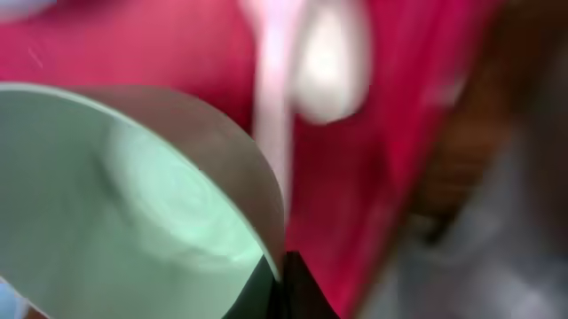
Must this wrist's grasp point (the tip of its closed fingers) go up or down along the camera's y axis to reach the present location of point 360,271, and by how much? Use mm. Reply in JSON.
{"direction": "down", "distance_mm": 31}

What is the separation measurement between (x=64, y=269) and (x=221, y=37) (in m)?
0.116

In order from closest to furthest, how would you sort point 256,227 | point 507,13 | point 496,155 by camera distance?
1. point 256,227
2. point 507,13
3. point 496,155

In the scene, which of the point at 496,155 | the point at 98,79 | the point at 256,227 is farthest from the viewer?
the point at 98,79

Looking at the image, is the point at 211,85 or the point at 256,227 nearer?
the point at 256,227

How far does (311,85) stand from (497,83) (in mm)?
74

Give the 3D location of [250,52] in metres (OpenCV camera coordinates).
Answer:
(-0.013, -0.047, 0.126)

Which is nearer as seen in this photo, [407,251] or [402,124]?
[402,124]

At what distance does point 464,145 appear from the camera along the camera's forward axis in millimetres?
126

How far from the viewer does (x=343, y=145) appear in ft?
0.446

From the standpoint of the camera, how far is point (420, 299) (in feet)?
0.547

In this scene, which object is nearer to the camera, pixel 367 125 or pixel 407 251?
pixel 367 125

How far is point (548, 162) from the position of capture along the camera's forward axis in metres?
0.122

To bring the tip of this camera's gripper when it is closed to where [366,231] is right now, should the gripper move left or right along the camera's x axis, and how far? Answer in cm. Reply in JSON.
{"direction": "right", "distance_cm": 4.6}

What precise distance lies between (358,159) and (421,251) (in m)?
0.064

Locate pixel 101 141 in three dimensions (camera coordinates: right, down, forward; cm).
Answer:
(-7.2, -0.7, 11.5)

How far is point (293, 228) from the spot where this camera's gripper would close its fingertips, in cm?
6.8

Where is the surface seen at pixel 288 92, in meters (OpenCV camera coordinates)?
(0.003, -0.028, 0.121)

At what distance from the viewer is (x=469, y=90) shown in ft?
0.381

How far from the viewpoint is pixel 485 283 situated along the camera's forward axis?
0.504 feet

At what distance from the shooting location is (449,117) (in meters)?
0.122

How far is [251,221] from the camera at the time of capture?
0.223ft

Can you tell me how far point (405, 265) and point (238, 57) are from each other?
0.140m

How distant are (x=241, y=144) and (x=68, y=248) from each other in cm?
9.0

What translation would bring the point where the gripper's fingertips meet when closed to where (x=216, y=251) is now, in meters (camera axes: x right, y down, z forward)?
(-0.030, 0.008, 0.039)

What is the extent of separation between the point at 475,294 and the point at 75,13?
0.250 metres

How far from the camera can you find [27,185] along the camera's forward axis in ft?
0.342
